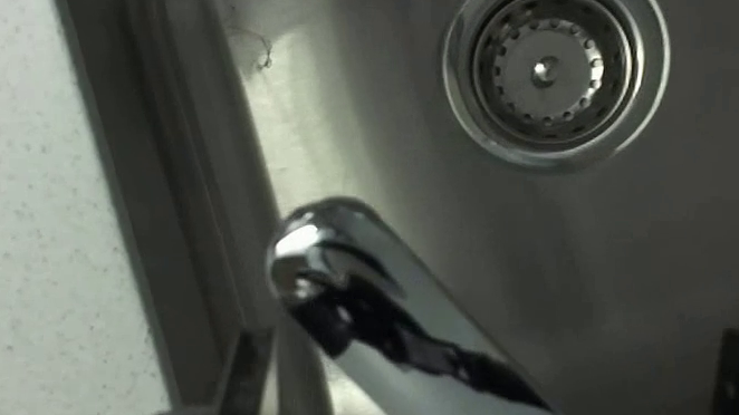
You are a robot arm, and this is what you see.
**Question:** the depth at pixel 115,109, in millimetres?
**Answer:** approx. 346 mm

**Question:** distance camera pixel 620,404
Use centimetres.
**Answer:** approx. 43.9 cm

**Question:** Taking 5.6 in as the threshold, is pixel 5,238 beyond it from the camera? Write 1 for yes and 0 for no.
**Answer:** 1

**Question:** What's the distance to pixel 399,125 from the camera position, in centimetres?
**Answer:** approx. 45.5 cm

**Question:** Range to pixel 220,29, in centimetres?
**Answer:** approx. 44.0 cm

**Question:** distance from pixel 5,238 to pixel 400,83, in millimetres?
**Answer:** approx. 227 mm

